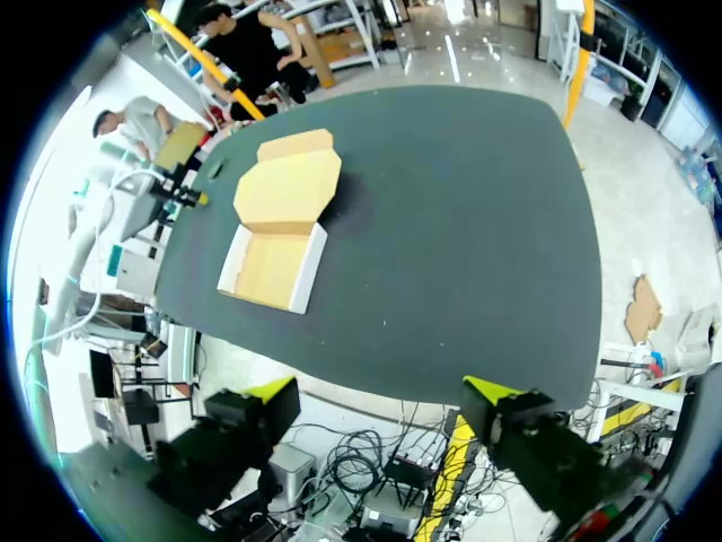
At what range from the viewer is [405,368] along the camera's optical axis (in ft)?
1.022

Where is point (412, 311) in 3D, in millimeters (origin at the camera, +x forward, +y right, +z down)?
(326, 49, 30)

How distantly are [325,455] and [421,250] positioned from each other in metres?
1.100

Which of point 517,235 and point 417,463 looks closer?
point 517,235

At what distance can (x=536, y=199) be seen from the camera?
1.006ft

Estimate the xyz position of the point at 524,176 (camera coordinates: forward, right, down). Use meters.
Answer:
(0.319, 0.256, -0.197)

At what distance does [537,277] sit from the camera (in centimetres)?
28.5

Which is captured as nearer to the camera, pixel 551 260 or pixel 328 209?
pixel 551 260

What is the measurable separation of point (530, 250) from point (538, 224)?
5.1 centimetres

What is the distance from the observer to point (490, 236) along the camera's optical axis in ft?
1.041

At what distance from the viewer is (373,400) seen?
99.0 cm

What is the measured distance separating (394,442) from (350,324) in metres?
0.816

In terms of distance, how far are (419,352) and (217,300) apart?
0.442 metres

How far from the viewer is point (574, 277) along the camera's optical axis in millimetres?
267

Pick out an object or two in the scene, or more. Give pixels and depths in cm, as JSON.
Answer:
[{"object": "box", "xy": [272, 262], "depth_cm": 41.2}]

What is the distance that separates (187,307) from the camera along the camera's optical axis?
0.480m

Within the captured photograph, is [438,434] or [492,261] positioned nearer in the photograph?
[492,261]

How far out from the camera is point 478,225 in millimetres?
325
